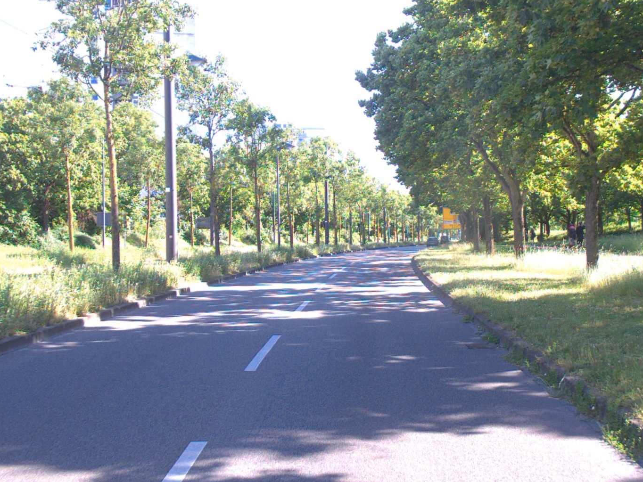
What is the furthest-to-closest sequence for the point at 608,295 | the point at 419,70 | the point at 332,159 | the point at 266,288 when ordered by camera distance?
1. the point at 332,159
2. the point at 419,70
3. the point at 266,288
4. the point at 608,295

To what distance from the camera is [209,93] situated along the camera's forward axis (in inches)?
1087

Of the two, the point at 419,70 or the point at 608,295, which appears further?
the point at 419,70

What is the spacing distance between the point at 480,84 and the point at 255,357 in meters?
5.87

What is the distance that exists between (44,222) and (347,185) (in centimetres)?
2938

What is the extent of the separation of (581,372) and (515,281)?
42.4 ft

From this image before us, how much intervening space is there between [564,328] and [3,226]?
2284 inches

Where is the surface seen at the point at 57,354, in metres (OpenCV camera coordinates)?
(-3.31, 1.36, 9.79)

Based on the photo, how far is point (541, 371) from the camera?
27.7 ft

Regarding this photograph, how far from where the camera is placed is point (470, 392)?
7.48 metres

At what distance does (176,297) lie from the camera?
18629mm

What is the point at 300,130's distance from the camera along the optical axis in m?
48.8

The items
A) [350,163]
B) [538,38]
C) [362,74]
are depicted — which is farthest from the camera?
[350,163]

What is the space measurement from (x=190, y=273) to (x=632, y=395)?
17152 millimetres

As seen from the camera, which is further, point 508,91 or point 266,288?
point 266,288

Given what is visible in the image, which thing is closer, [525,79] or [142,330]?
[525,79]

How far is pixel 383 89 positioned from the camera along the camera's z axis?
3045 centimetres

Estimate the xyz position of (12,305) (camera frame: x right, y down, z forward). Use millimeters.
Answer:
(-4280, 849, 10825)

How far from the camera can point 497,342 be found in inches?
427

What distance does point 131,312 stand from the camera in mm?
15231

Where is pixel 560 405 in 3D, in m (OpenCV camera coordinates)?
(2.18, 1.43, 6.85)

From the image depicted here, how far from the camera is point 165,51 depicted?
18952mm

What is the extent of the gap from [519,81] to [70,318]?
26.3ft
